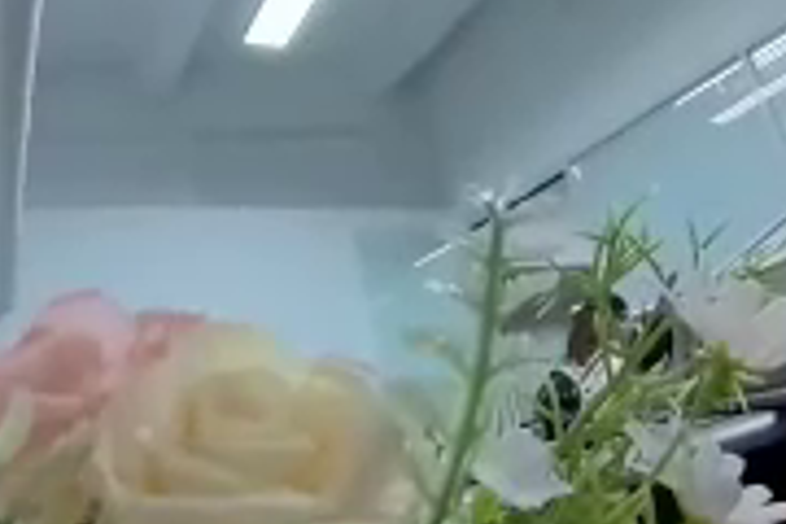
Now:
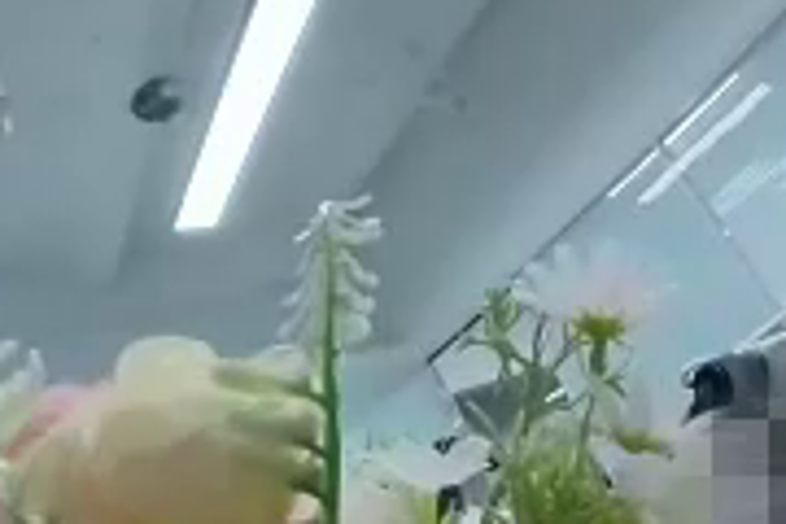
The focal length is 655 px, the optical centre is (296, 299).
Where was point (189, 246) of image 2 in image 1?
[255, 64]
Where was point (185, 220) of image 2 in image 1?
[255, 35]
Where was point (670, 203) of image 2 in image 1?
[745, 127]
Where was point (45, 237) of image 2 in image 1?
[111, 34]
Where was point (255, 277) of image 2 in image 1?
[316, 113]
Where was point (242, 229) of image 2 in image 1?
[311, 56]
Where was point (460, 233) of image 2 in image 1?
[525, 108]
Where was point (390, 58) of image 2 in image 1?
out of view
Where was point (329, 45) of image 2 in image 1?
out of view
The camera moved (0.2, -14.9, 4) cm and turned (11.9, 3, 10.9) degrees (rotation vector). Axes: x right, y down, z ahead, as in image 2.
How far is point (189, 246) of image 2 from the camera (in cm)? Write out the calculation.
Same point in image 1: (255, 64)
Lens distortion: small
Without the rotation = (255, 64) rotated by (-11.9, -3, -10.9) degrees = (194, 222)
Shift in y = 222 - 246 = -24 px
Pixels from centre = 222 - 299 = -77 px
Depth = (focal length * move down - pixels from centre * move ahead) / shift = (655 * (-14.9) - (-77) * 4) / (-24) = (-9759.5 - (-308)) / (-24) = -9451.5 / (-24) = 393.8 cm
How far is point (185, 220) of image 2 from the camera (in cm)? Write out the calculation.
Same point in image 1: (255, 35)
Lens distortion: too large to triangulate
Depth by eye ≈ 275.6 cm
